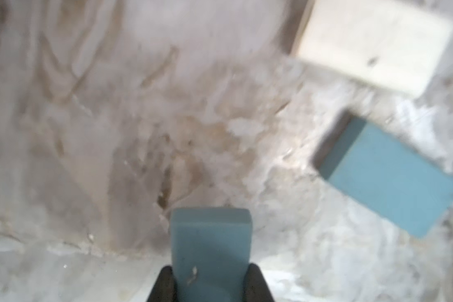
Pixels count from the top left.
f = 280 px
Is the blue eraser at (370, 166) thinner than 0.01 m across? Reply YES or NO.
Answer: NO.
Which way, right or left, should the blue eraser be shifted to be centred horizontally in the image?
Answer: Left.
